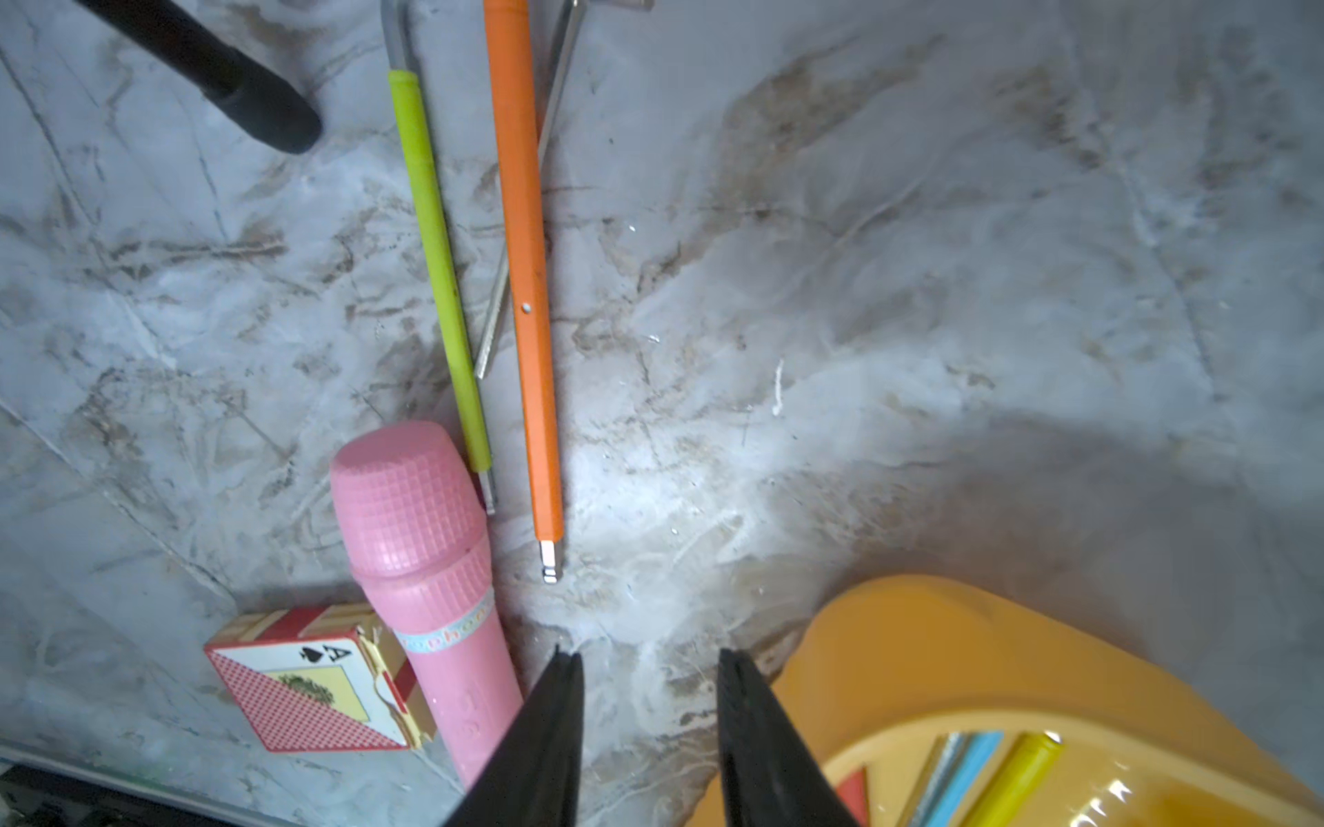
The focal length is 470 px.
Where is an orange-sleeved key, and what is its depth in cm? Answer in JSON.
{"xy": [531, 334], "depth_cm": 14.8}
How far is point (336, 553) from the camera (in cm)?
21.0
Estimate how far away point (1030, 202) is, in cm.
12.7
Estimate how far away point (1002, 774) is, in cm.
18.5
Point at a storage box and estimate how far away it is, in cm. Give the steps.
Location: (314, 670)
Endpoints: (313, 607), (325, 750)
Apparent size = √((325 - 313)² + (750 - 607)²) = 144 px
Actual size ≈ 6.9 cm
Distance = focal length × actual size / apparent size = 470 × 6.9 / 144 = 22.5 cm
